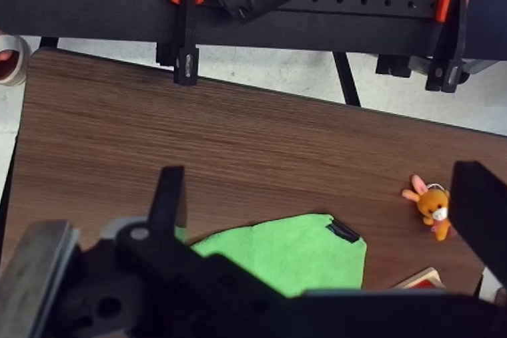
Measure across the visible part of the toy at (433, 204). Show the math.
Real span ≈ 7.9 cm
Opposite edges: (411, 176), (450, 225)
Span in pixels = √((450 − 411)² + (225 − 176)²) = 63 px
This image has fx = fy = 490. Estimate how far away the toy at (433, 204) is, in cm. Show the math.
Depth = focal length × real span / span in pixels = 490 × 7.9 / 63 = 61.4 cm
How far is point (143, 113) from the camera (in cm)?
52.6
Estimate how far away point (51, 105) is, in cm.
50.0
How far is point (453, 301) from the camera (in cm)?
9.1
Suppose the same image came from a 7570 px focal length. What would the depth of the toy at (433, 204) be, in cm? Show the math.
Depth = focal length × real span / span in pixels = 7570 × 7.9 / 63 = 949.3 cm
